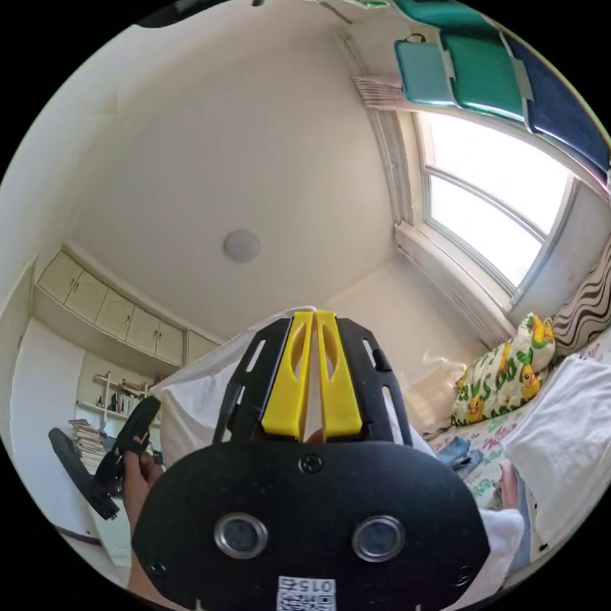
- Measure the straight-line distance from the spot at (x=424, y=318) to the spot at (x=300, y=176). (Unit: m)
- 2.718 metres
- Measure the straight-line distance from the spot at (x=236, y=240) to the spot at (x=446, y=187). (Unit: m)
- 2.744 metres
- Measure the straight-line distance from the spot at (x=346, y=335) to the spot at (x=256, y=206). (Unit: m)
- 2.421 metres
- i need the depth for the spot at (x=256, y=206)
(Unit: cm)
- 210.5 centimetres
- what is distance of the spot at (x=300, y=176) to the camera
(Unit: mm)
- 1984 millimetres
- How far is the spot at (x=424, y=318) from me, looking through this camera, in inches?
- 107.0 inches
